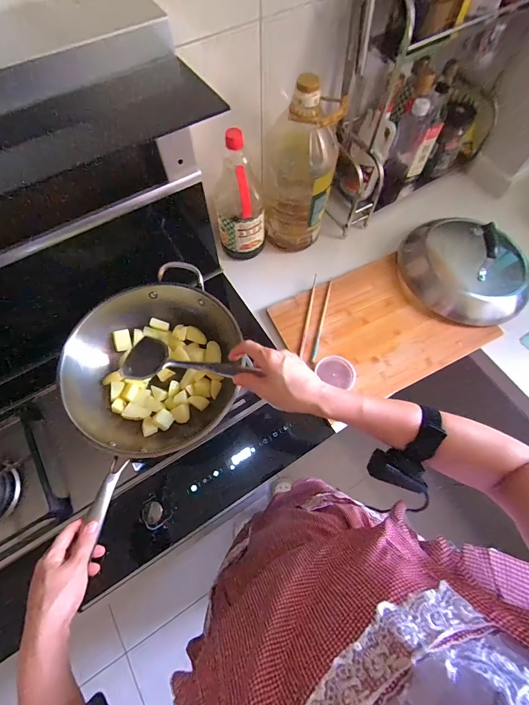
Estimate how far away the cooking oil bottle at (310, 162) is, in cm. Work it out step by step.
Edge pixels: (317, 75), (282, 249)
Real size ≈ 38.3 cm
Size in the image = √((317 - 282)² + (249 - 75)²) = 177 px
Focal length ≈ 310 px
Distance from the camera = focal length × real size / size in the image = 310 × 38.3 / 177 = 67.1 cm
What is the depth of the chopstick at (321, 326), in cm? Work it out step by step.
Edge pixels: (330, 280), (312, 363)
Real size ≈ 20.0 cm
Size in the image = √((330 - 312)² + (363 - 280)²) = 85 px
Distance from the camera = focal length × real size / size in the image = 310 × 20.0 / 85 = 72.9 cm
